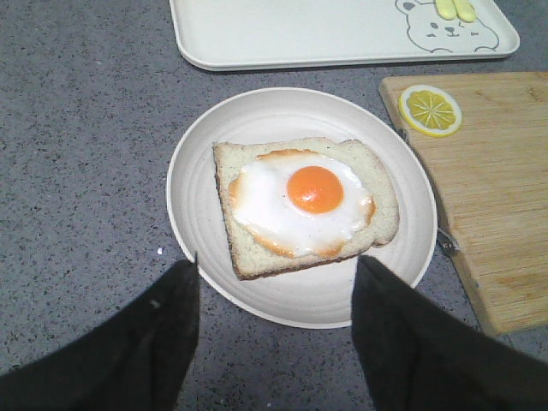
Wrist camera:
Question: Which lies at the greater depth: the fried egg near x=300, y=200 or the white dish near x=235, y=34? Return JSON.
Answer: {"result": "white dish"}

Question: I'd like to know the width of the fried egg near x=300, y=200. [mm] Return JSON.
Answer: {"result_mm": 89}

